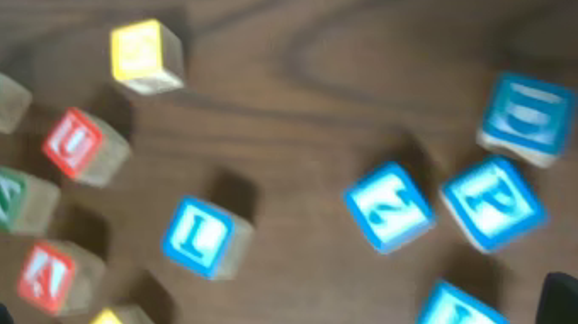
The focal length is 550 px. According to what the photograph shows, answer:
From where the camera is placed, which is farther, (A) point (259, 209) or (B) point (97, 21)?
(B) point (97, 21)

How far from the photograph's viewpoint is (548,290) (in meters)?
0.097

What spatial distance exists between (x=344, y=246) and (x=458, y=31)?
126 mm

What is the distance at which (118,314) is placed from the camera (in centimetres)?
28.0

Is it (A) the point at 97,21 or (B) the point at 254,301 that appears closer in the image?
(B) the point at 254,301

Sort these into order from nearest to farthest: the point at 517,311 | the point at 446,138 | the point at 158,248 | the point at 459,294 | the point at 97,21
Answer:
the point at 459,294
the point at 517,311
the point at 446,138
the point at 158,248
the point at 97,21

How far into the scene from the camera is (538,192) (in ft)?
0.869

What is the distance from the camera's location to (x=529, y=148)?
0.240m

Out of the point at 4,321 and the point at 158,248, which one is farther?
the point at 158,248

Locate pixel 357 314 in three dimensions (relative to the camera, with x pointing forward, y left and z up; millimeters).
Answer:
(276, -33, -75)

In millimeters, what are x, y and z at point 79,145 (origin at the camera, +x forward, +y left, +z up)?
(299, 116, 9)

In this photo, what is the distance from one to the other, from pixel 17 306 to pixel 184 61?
178 mm

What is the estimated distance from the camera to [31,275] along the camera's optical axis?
29.2 cm

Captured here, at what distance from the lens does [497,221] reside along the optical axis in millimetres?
239

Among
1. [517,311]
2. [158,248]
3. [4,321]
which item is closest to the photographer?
[4,321]

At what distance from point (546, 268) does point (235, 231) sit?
0.144 metres

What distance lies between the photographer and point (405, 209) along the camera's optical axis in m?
0.249

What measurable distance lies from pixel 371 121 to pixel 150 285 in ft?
0.496

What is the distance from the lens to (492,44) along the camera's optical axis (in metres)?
0.282

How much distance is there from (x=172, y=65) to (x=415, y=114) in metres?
0.137

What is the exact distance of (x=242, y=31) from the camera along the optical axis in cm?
32.0

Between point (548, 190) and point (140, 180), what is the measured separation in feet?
0.706

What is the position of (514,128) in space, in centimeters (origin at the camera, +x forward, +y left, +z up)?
(24.4, -9.7, 1.5)
